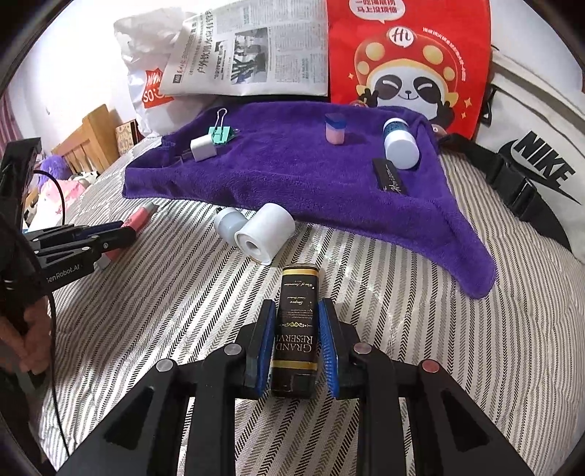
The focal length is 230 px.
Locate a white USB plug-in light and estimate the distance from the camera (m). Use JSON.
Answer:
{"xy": [229, 223], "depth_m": 0.149}

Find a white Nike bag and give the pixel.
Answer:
(534, 147)

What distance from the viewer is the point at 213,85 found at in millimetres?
268

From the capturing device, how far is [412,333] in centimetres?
11.1

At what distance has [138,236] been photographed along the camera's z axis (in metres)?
0.182

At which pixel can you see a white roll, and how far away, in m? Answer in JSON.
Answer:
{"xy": [265, 234], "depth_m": 0.135}

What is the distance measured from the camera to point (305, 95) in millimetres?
286

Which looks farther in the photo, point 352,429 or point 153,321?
point 153,321

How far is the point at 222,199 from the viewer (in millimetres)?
180

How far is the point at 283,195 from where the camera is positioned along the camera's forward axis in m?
0.152

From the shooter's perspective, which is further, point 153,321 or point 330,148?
point 330,148

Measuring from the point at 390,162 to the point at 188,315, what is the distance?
0.220 meters

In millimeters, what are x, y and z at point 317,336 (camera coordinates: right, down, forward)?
(10, 44, 107)

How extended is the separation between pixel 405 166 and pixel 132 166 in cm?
31.5

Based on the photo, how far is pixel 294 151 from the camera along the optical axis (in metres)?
0.241

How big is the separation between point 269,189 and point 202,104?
13.62 inches

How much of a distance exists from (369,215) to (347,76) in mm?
247

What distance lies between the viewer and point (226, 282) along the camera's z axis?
14.4 cm

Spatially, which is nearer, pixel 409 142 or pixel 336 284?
pixel 336 284

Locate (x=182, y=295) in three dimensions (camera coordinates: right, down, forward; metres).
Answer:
(-0.079, 0.032, 0.139)
